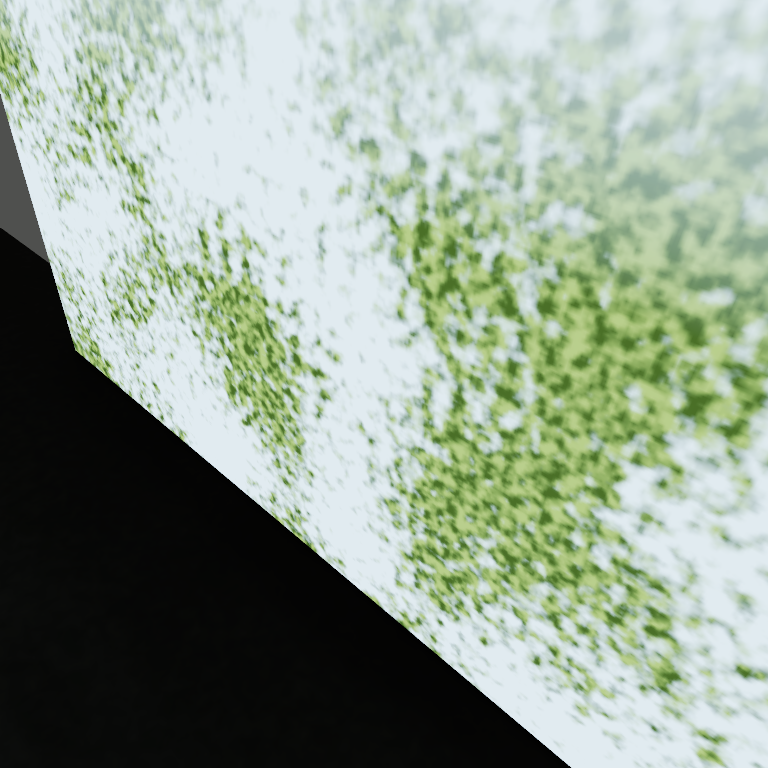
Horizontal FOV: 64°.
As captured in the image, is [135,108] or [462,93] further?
[135,108]

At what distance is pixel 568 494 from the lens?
1160 millimetres

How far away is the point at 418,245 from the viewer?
1149 millimetres

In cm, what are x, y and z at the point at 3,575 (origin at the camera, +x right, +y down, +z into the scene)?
(-115.3, 58.0, 187.0)

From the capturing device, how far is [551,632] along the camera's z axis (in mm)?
1368

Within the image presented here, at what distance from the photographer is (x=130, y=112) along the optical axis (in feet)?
5.34

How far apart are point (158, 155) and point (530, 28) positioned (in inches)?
44.10

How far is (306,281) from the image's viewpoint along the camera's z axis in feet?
4.68

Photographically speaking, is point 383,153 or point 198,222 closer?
point 383,153

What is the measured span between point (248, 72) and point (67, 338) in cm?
205.4

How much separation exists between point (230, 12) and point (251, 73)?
0.11m

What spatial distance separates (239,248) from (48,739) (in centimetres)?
130.1

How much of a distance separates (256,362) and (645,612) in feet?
3.75

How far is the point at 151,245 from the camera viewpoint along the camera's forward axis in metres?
1.87

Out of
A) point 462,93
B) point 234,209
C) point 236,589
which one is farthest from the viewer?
point 236,589

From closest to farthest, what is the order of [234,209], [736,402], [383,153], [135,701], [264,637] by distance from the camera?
[736,402] → [383,153] → [234,209] → [135,701] → [264,637]

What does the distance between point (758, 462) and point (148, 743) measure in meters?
1.50

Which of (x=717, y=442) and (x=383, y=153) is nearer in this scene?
(x=717, y=442)

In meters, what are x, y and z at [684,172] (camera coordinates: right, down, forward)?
(0.386, -0.271, 0.792)

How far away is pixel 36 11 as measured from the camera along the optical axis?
68.38 inches

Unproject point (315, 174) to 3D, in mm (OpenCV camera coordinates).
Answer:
(-139, -426, 1254)

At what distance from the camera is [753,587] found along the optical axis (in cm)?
98.0

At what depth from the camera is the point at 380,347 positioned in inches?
53.06
